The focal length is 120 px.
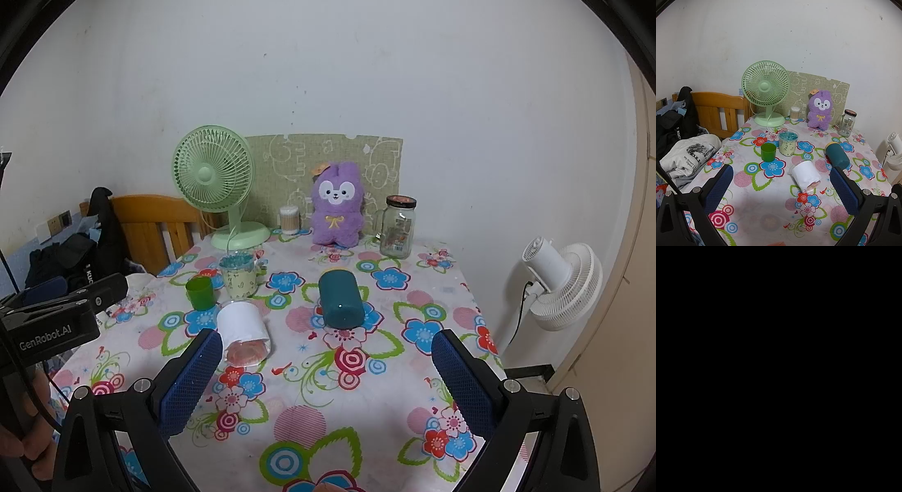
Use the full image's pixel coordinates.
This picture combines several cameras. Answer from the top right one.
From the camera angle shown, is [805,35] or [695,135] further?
[695,135]

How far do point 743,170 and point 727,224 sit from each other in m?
0.179

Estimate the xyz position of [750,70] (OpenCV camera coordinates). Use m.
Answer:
(-0.124, -0.230, 0.460)

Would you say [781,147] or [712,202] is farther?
[781,147]

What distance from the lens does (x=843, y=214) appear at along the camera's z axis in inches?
7.84

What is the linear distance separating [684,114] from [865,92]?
4.090 ft

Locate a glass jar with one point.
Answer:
(848, 122)

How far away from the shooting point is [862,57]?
0.491 metres

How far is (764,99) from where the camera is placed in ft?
1.674

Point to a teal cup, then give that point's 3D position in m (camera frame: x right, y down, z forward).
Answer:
(837, 154), at (0.203, 0.107, 0.355)

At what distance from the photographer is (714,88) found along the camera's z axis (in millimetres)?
746

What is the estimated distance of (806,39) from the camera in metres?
0.525

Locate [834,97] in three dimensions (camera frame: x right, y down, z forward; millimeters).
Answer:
(337, -159, 637)

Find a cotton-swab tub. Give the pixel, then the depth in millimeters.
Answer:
[794, 113], 675 millimeters

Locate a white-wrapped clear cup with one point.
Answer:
(805, 174)

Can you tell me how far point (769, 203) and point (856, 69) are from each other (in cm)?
78.1

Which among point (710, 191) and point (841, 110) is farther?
point (841, 110)

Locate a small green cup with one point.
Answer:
[768, 151]

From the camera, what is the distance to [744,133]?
1.734 ft

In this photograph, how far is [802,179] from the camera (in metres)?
0.253

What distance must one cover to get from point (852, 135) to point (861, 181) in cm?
36.9

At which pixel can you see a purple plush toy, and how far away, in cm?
[820, 109], 59.1 cm

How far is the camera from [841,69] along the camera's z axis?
561 millimetres
